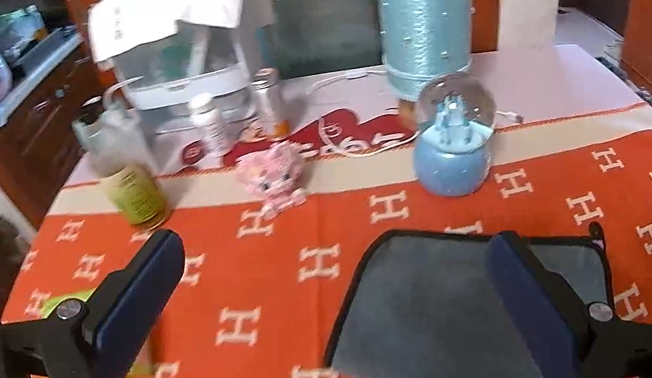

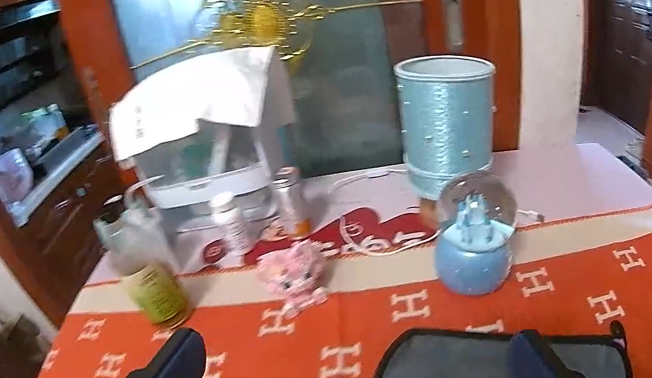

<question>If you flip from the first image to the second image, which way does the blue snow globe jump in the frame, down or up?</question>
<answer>down</answer>
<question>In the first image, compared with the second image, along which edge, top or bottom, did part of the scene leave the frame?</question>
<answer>top</answer>
